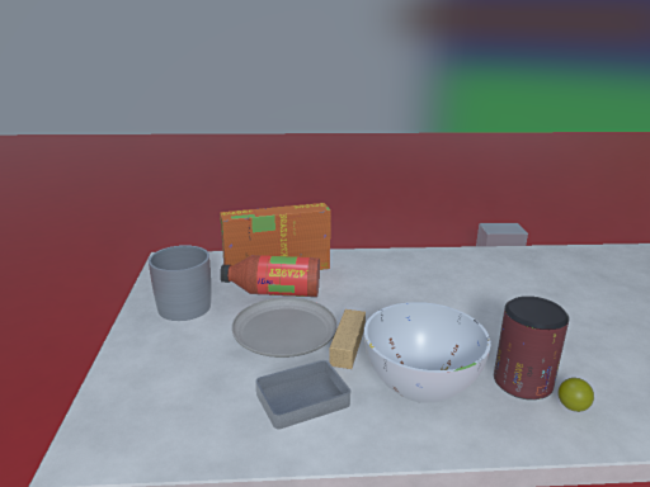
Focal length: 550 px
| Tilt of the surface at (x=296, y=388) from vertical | 90° |
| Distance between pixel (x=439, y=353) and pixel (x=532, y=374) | 11.9 cm |
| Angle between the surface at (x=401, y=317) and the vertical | 12° |
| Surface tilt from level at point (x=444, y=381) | 82° |
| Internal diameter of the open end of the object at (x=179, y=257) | 8.3 cm |
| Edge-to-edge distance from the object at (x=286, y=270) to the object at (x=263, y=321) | 1.0 cm |
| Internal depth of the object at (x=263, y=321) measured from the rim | 1.2 cm |
